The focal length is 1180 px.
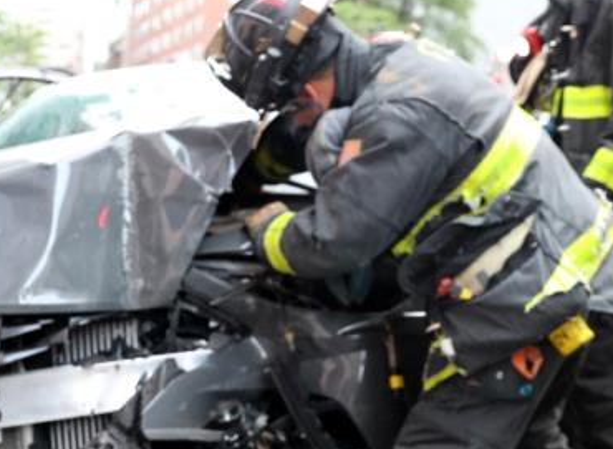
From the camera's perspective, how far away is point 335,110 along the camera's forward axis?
9.23ft

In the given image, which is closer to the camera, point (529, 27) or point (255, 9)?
point (255, 9)

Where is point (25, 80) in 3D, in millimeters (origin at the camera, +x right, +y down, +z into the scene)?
(-911, -468, 3841)

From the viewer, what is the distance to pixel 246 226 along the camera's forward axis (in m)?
2.96

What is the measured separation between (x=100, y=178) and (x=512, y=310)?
988 mm

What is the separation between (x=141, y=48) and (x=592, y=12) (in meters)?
4.64

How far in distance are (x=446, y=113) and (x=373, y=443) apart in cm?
84

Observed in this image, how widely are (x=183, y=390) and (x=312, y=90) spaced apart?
0.79 m

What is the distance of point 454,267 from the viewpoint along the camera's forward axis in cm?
267

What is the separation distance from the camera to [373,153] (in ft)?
8.51

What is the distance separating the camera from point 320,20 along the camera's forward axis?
9.19ft

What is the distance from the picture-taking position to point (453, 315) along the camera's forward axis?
268 centimetres

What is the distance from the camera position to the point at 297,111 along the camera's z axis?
2948 millimetres

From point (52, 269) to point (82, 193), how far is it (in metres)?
0.20

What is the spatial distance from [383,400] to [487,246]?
20.6 inches

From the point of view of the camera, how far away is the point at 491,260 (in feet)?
8.65

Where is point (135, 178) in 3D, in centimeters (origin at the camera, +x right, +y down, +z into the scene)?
(-40, -11, 278)

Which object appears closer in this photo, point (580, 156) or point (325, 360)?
point (325, 360)

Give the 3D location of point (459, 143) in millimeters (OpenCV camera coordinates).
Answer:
(344, -182, 2651)

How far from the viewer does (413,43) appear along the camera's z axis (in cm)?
287
